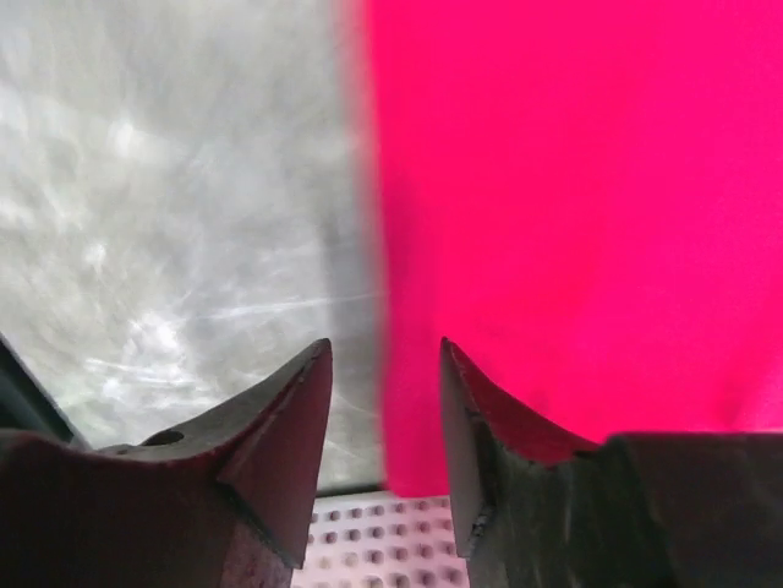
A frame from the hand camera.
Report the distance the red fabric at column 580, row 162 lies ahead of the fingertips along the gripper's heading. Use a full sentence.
Along the tool axis, the red fabric at column 580, row 162 sits beyond the tool tip by 0.035 meters.
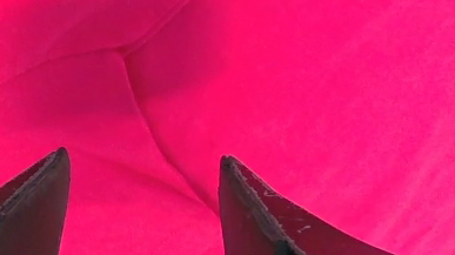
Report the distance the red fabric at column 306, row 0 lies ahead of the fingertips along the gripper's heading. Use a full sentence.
Along the tool axis, the red fabric at column 306, row 0 sits beyond the tool tip by 0.086 meters.
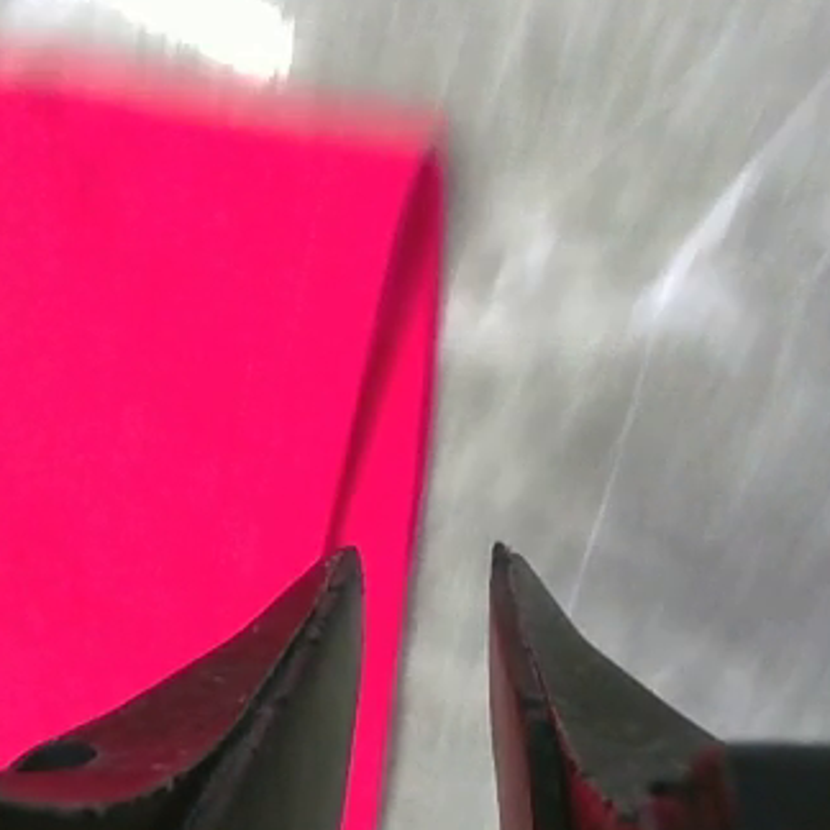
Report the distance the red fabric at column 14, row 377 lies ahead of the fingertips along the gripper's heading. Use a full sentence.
Along the tool axis, the red fabric at column 14, row 377 sits beyond the tool tip by 0.054 meters.
